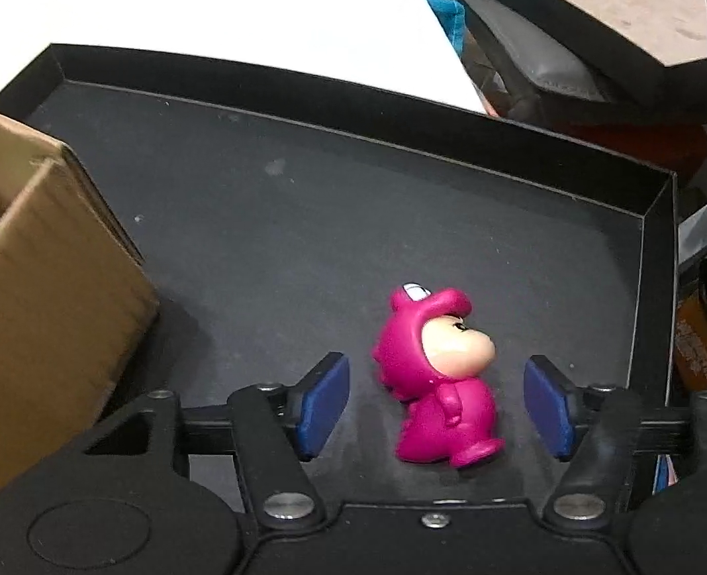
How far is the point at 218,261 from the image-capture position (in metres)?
0.220

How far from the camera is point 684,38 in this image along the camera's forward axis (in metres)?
0.344

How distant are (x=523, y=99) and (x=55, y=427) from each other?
1.158 feet

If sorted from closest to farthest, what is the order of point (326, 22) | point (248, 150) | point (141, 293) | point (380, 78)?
1. point (141, 293)
2. point (248, 150)
3. point (380, 78)
4. point (326, 22)

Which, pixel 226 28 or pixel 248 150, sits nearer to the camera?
pixel 248 150

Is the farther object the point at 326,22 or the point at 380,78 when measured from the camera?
the point at 326,22

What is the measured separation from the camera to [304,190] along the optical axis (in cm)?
23.4

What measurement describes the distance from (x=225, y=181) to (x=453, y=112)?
0.118 m

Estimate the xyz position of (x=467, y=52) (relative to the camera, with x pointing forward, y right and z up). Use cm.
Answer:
(38.5, 9.4, 20.3)

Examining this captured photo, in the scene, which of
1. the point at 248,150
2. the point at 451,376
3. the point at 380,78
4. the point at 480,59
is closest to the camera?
the point at 451,376

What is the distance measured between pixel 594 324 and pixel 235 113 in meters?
0.217

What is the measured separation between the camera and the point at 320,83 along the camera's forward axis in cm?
22.9

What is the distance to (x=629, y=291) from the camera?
19.6cm

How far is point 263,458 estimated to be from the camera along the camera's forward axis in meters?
0.074

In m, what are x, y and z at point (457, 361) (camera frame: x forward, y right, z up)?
(0.139, 0.030, -0.021)

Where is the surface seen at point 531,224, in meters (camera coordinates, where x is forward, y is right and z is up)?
(0.216, 0.082, 0.029)

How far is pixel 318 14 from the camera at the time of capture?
1.069 ft

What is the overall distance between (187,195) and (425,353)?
0.158m

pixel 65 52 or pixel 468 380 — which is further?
pixel 65 52

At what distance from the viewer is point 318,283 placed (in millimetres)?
211

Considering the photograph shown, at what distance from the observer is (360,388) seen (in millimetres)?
188

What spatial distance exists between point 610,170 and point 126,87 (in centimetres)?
29.5

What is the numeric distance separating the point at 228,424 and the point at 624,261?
0.619 feet
